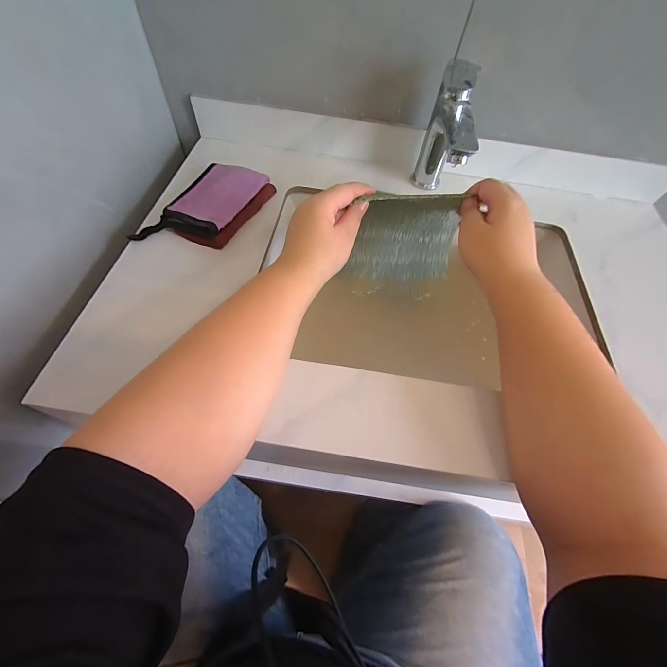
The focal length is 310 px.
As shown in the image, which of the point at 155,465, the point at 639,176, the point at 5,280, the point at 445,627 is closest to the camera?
the point at 155,465

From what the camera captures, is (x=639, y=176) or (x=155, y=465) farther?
(x=639, y=176)

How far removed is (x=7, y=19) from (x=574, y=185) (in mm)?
768

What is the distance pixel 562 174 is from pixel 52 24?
0.72m

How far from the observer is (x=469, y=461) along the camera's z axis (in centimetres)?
30.2

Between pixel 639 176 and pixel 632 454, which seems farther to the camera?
pixel 639 176

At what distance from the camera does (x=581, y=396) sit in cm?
25.8

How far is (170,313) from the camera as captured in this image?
371mm

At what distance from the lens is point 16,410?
324 mm

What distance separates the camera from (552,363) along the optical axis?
28.0cm

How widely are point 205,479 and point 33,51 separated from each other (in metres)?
0.44

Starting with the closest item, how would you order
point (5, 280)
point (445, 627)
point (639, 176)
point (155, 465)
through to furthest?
point (155, 465), point (5, 280), point (445, 627), point (639, 176)

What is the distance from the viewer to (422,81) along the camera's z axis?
1.474 feet

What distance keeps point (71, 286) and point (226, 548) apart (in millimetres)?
449

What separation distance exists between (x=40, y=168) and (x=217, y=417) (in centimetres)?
34.1

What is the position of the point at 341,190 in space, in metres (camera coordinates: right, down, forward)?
(0.009, -0.163, 0.353)

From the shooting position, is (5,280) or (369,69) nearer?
(5,280)

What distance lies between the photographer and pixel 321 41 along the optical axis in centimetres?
43.8

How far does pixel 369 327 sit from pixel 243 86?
1.413ft

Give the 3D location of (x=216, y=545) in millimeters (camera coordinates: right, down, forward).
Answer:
(-188, 340, 499)

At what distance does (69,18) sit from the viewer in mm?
331

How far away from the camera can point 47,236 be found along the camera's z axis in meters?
0.35

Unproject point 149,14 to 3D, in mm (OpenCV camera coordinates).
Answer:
(-253, -440, 428)
